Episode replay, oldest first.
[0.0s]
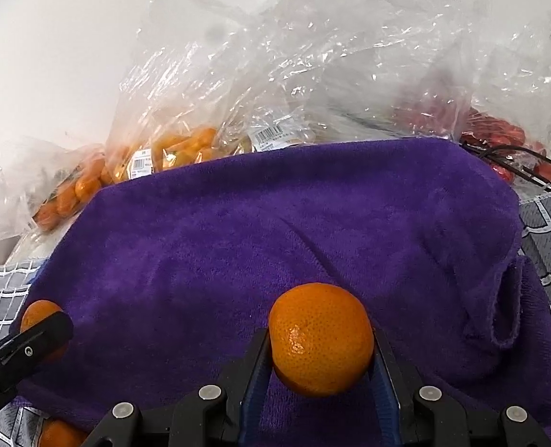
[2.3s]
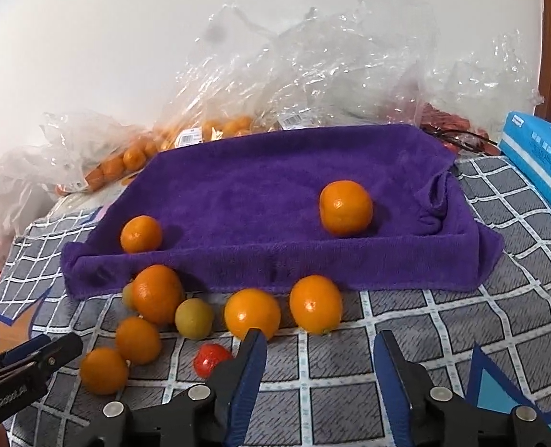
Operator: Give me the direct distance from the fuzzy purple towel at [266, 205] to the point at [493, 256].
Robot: ~201 mm
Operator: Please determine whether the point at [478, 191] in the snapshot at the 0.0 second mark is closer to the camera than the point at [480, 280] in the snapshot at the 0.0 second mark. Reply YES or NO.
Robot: NO
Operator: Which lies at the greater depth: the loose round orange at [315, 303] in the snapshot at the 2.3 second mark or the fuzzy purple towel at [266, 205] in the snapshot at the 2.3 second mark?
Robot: the fuzzy purple towel
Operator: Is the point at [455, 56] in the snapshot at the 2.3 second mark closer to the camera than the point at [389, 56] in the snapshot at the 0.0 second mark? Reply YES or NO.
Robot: NO
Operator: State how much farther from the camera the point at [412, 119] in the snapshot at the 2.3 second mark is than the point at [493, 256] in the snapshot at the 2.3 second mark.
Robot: ~153 mm
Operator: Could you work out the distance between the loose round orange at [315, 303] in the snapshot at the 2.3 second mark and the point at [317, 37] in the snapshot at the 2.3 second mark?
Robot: ~317 mm
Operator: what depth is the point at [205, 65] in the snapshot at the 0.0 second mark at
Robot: ~277 mm
